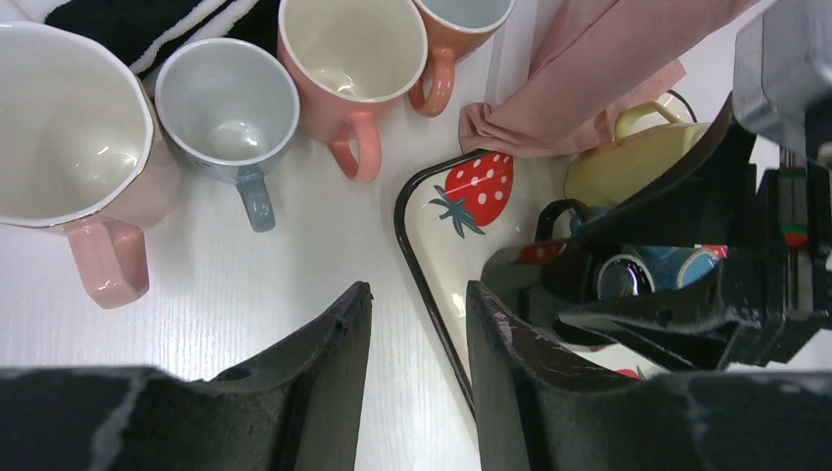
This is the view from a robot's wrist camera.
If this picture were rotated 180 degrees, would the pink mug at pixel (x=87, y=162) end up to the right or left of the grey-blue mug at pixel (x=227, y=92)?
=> right
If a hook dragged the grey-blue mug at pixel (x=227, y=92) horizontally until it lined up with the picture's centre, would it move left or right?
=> right
